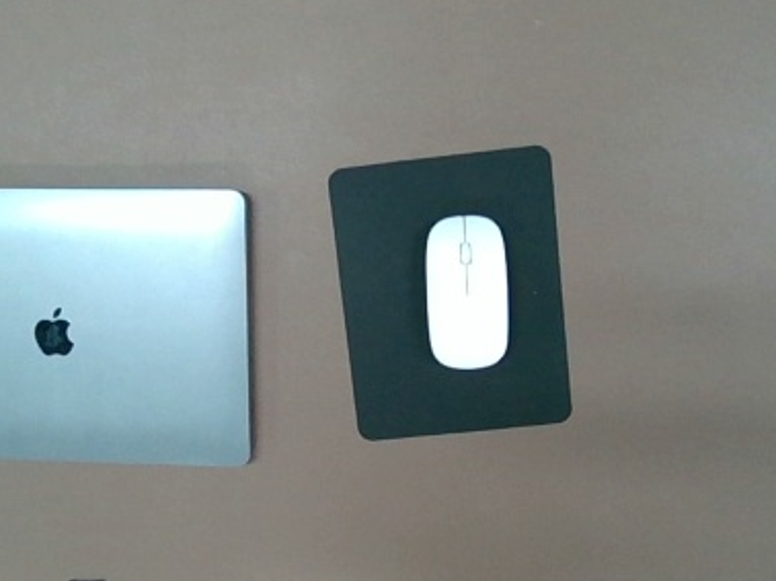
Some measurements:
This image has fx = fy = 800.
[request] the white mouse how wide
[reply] 5.8 centimetres or so.
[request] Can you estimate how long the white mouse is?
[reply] It comes to about 11.1 centimetres.
